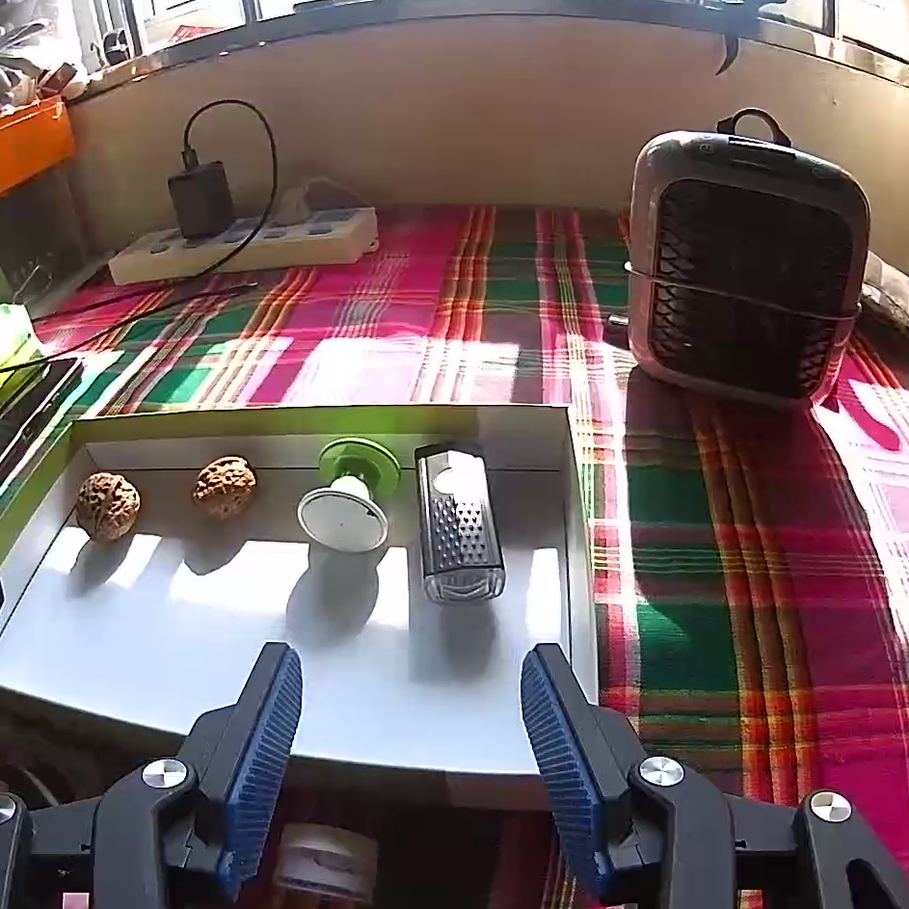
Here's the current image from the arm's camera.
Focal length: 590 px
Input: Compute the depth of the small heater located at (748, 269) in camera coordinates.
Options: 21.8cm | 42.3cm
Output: 21.8cm
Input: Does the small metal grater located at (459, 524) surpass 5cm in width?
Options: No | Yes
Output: No
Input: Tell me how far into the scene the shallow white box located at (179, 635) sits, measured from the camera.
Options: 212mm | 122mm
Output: 212mm
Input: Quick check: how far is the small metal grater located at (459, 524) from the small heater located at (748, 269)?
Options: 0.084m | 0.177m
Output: 0.177m
